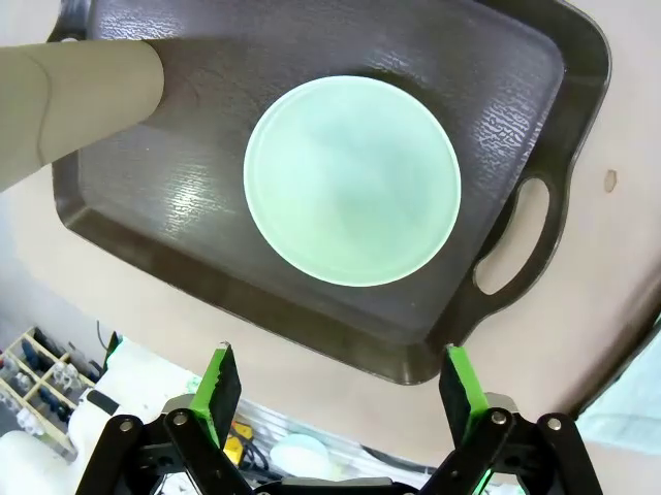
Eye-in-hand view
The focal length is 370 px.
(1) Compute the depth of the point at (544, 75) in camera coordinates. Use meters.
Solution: 0.177 meters
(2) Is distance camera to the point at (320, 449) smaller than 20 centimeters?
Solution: no
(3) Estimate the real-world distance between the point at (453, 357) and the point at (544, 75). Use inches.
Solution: 6.7 inches
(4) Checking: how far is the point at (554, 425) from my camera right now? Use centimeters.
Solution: 8.6 centimeters
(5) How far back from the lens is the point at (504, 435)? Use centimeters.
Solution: 8.5 centimeters
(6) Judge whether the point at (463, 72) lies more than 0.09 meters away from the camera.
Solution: yes
